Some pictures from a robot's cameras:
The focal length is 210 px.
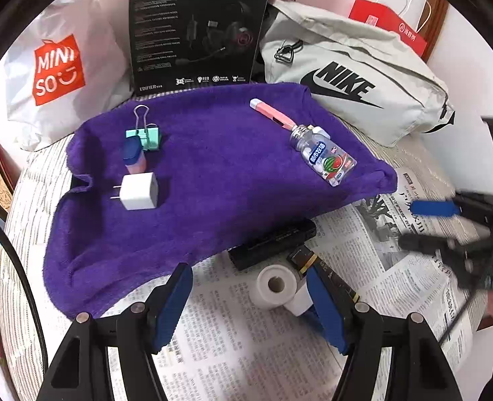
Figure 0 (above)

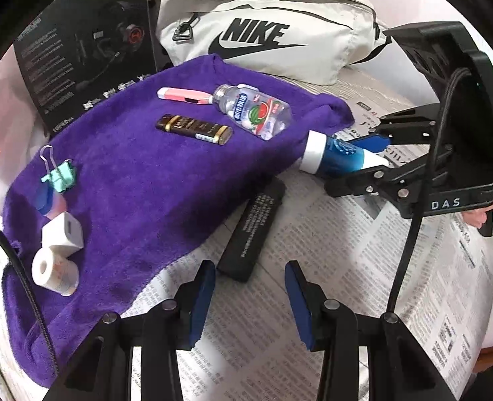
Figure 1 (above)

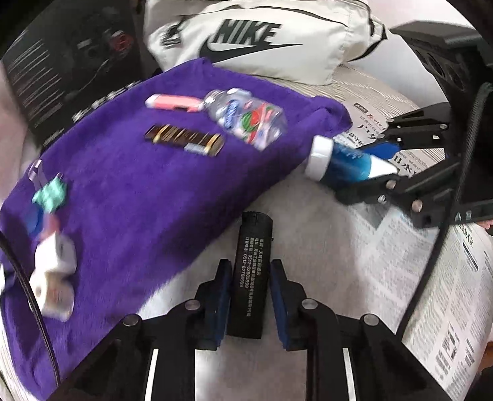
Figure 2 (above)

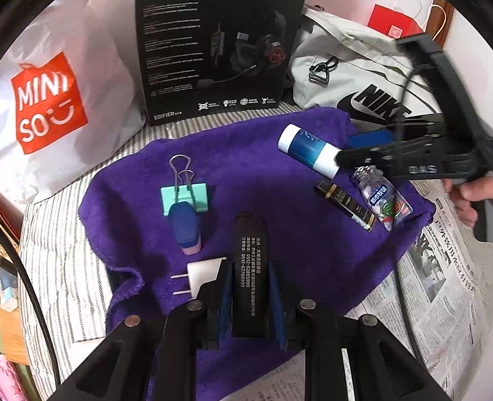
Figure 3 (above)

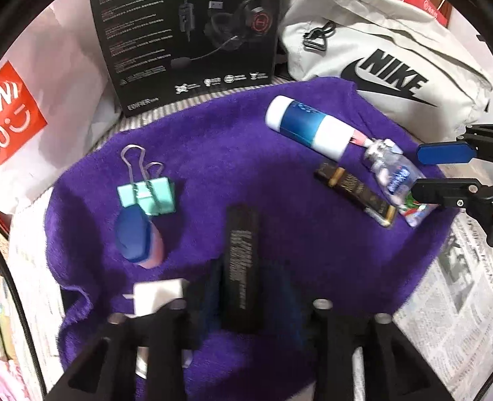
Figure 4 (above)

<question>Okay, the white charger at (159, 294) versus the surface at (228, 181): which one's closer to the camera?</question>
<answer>The white charger at (159, 294), it seems.</answer>
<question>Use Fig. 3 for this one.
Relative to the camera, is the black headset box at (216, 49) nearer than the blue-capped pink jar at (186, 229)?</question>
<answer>Nope.</answer>
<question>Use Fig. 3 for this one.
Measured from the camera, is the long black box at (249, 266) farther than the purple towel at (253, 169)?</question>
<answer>Nope.</answer>
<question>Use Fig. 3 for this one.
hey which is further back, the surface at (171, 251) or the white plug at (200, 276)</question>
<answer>The surface at (171, 251) is further.</answer>
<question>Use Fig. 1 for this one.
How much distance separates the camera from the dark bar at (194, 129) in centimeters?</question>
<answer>Looks like 18.0 cm.</answer>
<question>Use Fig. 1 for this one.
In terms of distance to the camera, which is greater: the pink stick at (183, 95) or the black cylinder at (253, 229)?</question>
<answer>The pink stick sits farther back.</answer>
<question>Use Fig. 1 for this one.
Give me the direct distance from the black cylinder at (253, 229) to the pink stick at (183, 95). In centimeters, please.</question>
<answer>Somewhere around 19.1 cm.</answer>
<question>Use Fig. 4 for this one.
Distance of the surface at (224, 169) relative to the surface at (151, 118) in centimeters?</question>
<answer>Around 13.8 cm.</answer>
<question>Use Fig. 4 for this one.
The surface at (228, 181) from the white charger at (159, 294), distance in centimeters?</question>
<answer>Somewhere around 10.0 cm.</answer>
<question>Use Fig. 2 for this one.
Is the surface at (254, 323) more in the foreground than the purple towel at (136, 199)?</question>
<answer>Yep.</answer>
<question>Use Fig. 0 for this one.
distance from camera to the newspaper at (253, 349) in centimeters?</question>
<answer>Maybe 12.5 cm.</answer>
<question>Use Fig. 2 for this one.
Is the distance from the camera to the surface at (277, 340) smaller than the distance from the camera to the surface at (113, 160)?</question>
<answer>Yep.</answer>
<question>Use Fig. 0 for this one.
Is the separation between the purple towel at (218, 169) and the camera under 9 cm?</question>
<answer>Nope.</answer>
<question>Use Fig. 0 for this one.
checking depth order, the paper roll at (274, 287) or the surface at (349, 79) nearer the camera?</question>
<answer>The paper roll at (274, 287) is closer.</answer>
